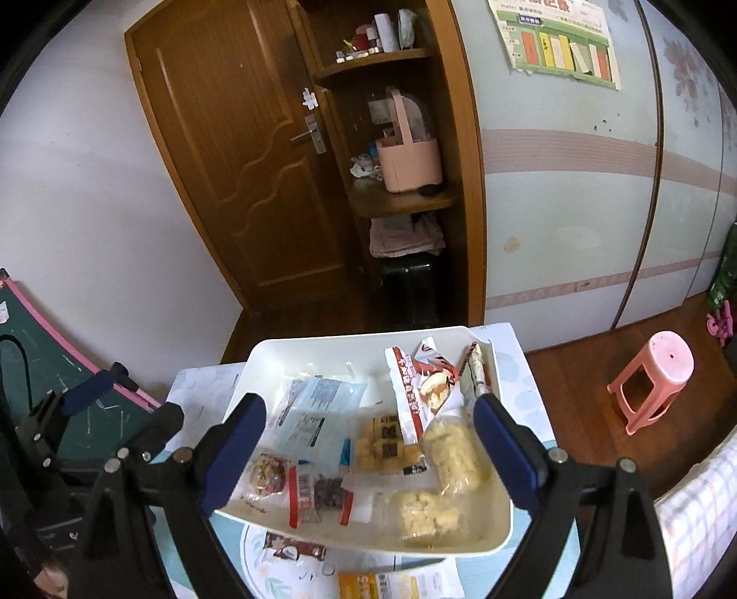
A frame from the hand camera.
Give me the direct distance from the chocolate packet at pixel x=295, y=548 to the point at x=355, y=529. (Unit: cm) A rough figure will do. 8 cm
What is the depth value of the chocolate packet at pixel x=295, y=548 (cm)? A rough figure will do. 23 cm
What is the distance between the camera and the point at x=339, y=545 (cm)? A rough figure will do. 18 cm
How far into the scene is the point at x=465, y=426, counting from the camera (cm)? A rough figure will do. 28 cm
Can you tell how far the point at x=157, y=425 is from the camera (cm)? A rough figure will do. 11 cm
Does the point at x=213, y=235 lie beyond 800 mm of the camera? yep
